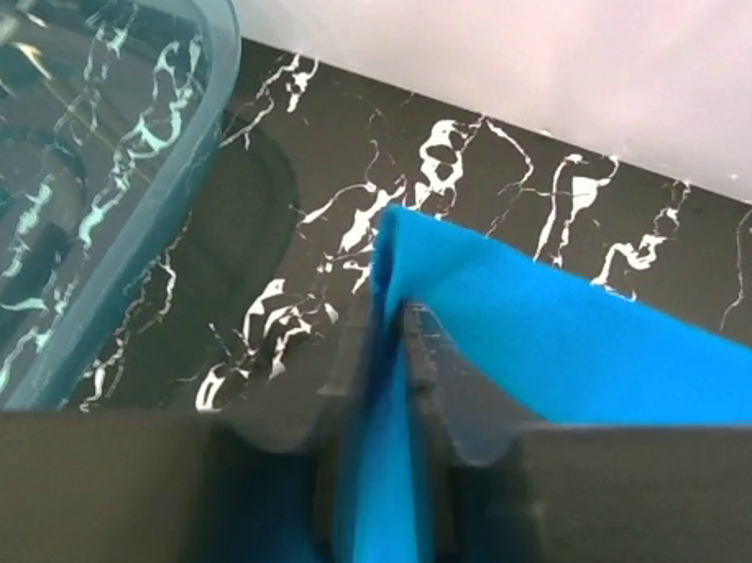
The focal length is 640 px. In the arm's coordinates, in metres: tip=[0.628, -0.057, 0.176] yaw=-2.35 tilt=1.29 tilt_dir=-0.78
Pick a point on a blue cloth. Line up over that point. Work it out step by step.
Blue cloth: at (582, 353)
Spot straight below the gripper: (390, 418)
Offset right in the picture ≈ 0.054 m
Offset up in the picture ≈ 0.000 m
Picture right, in the arm's axes = (cos(yaw), sin(yaw)) = (cos(-2.35), sin(-2.35)) = (-0.703, -0.711)
Picture up, in the arm's axes = (-sin(yaw), cos(yaw)) = (0.711, -0.703)
Move = offset right · picture right + offset up · picture up = 0.054 · (-0.703, -0.711) + 0.000 · (0.711, -0.703) = (-0.038, -0.038) m
Goal = tip + move = (0.628, -0.057) + (-0.038, -0.038) = (0.590, -0.095) m
Length of the move = √((-0.038)² + (-0.038)²) = 0.054 m
Lined up before the move (within 0.02 m)? 0.054 ≥ 0.02, so no
